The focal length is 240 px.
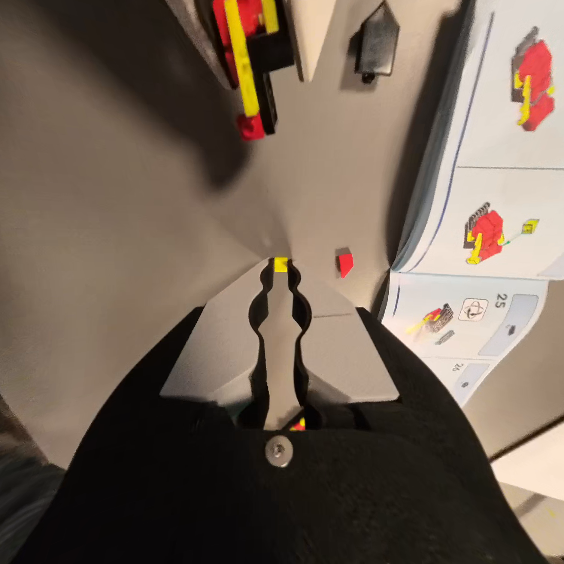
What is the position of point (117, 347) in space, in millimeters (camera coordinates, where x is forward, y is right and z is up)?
(191, -130, -52)

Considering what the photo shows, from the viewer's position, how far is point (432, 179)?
117 mm

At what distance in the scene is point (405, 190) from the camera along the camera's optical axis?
135mm

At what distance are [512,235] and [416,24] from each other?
0.107m

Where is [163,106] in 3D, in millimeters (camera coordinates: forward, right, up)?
(117, -57, 85)

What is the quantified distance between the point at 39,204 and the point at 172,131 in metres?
0.093

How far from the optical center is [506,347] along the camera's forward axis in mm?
177

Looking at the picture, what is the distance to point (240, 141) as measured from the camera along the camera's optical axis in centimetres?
12.4

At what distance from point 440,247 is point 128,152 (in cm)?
17.1

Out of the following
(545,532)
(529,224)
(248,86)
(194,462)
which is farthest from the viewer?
(545,532)

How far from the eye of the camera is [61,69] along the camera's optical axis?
0.111 meters

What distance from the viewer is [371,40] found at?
0.100 m

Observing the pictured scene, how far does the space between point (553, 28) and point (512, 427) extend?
30.1cm

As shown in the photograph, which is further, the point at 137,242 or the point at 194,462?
the point at 137,242

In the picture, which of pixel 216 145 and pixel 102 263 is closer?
pixel 216 145

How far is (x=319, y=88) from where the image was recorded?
11.3 centimetres

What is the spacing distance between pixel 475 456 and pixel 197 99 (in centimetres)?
16.3

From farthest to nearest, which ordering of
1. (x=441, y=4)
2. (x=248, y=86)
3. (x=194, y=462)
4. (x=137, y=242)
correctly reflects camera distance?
1. (x=137, y=242)
2. (x=441, y=4)
3. (x=248, y=86)
4. (x=194, y=462)

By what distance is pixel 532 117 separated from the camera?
0.345ft

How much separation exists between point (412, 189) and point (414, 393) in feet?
0.369

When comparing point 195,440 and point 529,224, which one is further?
point 529,224

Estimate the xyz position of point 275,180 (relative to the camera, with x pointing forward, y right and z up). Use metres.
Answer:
(0.132, -0.004, 0.056)

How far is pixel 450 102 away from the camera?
109 millimetres
